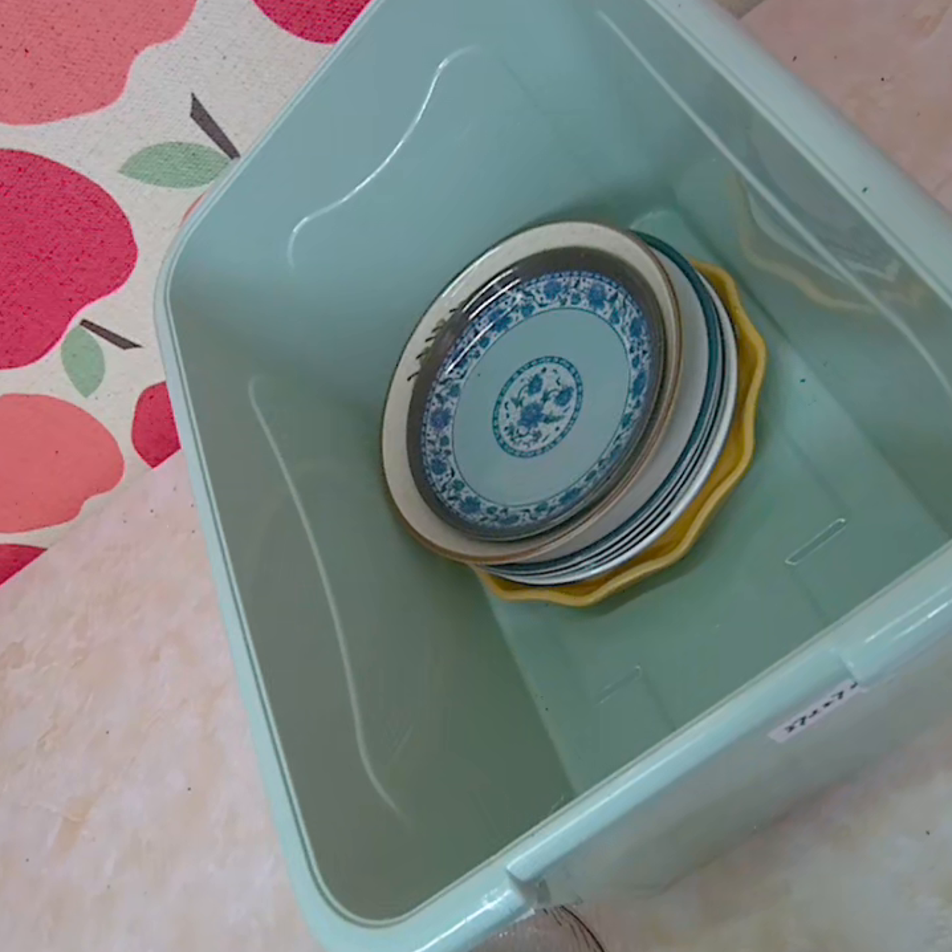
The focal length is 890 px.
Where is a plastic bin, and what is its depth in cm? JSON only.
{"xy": [505, 755], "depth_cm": 42.0}
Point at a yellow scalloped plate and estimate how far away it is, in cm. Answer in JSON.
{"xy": [674, 544], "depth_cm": 42.7}
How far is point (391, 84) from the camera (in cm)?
42.6
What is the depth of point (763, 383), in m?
0.446
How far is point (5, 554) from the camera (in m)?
0.855
